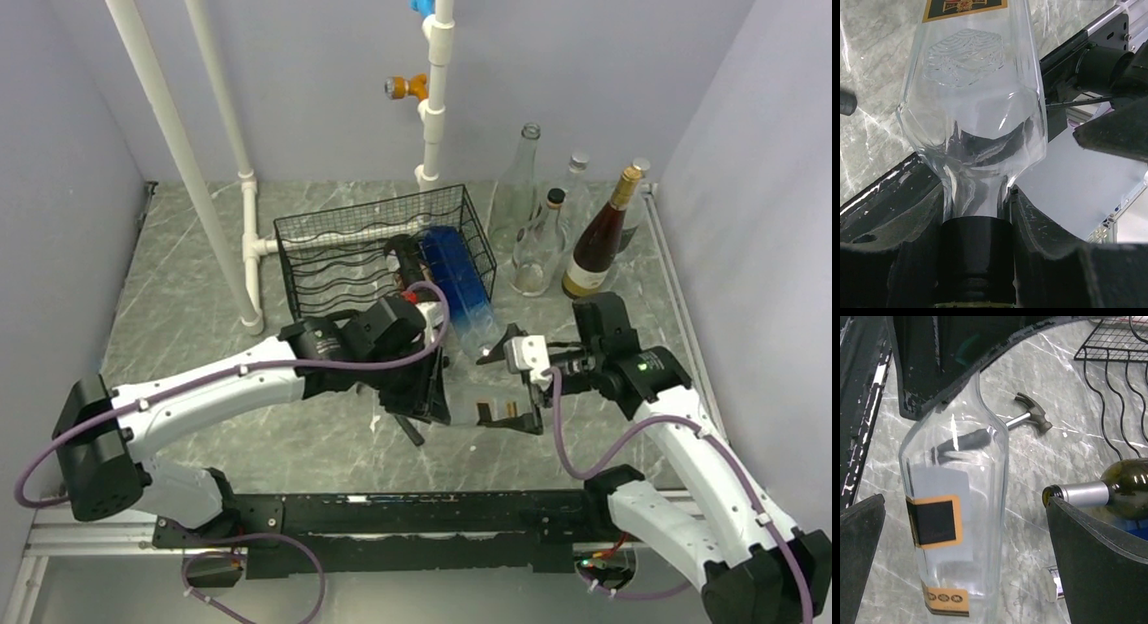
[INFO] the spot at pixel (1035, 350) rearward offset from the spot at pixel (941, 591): 24.0 centimeters
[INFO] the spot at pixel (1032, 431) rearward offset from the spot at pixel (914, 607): 10.5 centimeters
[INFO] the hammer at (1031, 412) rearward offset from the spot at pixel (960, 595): 18.1 centimeters
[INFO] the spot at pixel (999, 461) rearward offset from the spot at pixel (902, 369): 3.3 centimeters
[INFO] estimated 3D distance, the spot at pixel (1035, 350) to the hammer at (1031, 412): 12.3 centimeters
